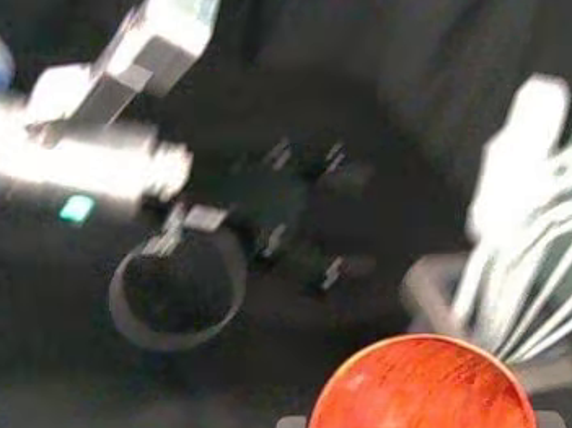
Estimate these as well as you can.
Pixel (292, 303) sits 52.0 centimeters from the camera.
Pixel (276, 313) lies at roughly 50.8 centimeters from the camera.
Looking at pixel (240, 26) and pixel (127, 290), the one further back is pixel (240, 26).
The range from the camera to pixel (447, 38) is 89.3 centimeters.
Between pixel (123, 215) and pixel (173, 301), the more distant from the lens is pixel (173, 301).
